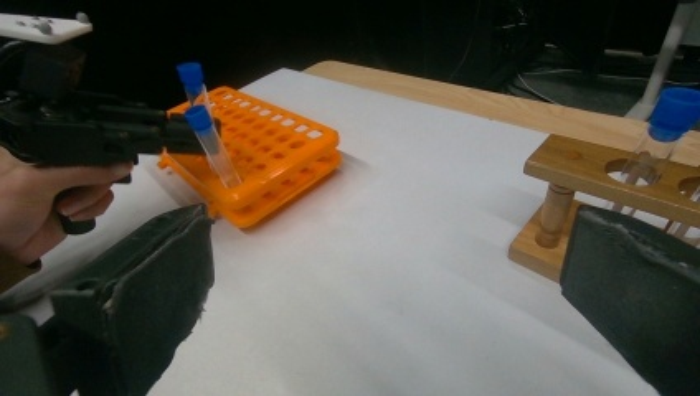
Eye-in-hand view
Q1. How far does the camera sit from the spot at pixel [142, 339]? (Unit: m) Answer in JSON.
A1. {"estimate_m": 0.061}

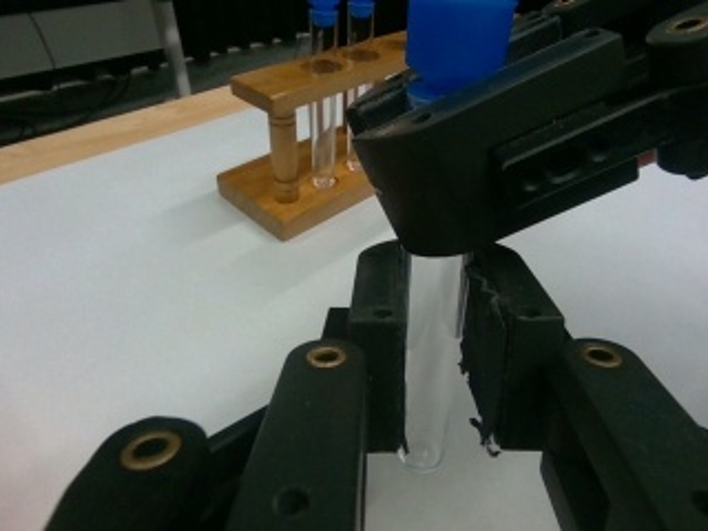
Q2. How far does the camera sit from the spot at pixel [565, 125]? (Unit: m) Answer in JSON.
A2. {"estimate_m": 0.067}

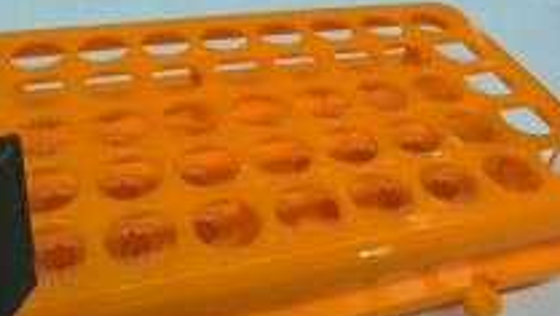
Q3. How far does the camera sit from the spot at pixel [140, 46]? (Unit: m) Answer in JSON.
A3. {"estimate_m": 0.210}

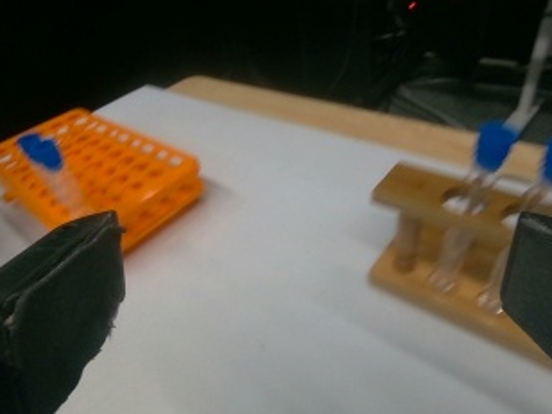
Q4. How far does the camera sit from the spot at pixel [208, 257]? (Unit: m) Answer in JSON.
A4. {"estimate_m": 0.319}

